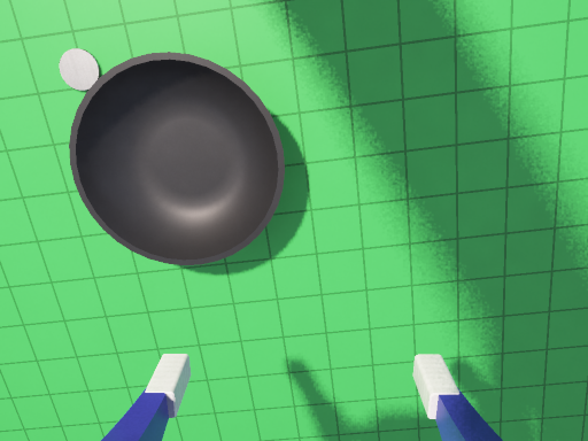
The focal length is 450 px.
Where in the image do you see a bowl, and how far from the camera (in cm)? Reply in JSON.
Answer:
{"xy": [177, 159], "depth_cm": 22.7}

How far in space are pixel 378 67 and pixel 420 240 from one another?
0.094 m

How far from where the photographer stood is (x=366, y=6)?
0.205m

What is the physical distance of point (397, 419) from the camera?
0.283 meters

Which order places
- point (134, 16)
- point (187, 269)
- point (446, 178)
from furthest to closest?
point (187, 269), point (446, 178), point (134, 16)

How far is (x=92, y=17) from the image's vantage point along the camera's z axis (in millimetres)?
210

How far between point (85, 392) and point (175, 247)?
0.131 meters

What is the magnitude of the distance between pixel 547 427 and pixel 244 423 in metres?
0.192

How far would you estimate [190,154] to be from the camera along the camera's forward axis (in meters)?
0.226

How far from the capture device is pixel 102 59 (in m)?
0.216

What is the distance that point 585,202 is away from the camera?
0.233 meters

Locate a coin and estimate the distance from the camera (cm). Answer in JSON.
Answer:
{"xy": [79, 69], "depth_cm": 21.6}

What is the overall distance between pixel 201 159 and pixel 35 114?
0.285 ft

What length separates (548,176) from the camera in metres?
0.229

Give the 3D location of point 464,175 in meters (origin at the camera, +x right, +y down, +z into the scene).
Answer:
(0.088, -0.023, 0.230)

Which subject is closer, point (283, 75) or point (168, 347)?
point (283, 75)

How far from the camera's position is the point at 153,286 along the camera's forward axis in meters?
0.256

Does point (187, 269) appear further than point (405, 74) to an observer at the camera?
Yes

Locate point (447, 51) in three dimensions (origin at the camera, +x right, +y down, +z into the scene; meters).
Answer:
(0.072, -0.080, 0.211)
